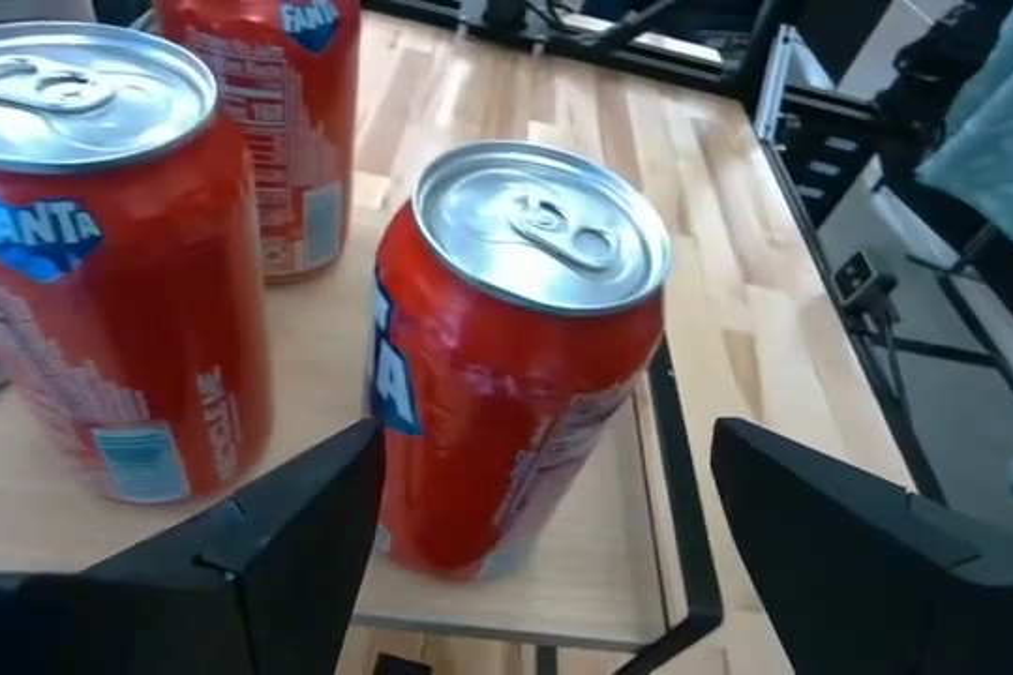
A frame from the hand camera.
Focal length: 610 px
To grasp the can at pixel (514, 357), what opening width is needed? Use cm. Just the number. 5.8
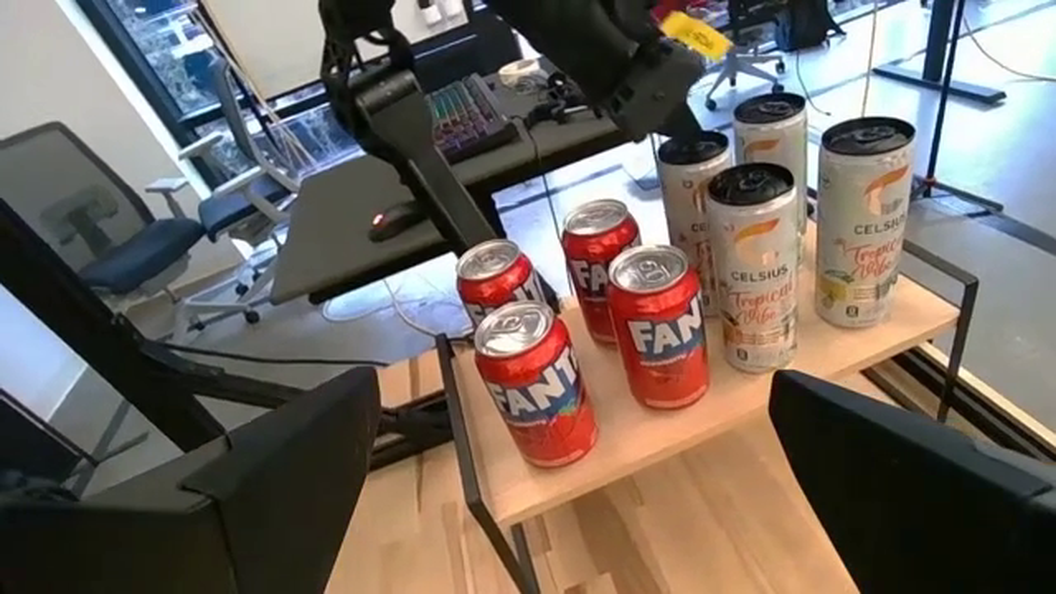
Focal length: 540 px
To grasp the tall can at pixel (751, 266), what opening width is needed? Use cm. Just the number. 5.6
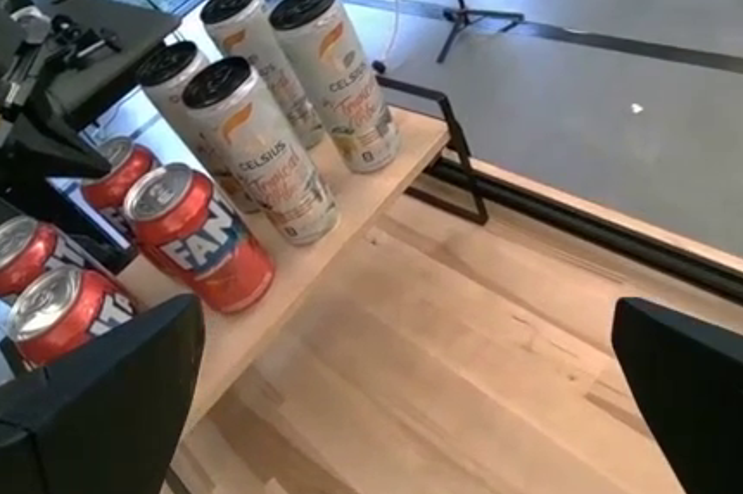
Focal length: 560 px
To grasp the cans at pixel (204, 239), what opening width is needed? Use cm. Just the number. 6.6
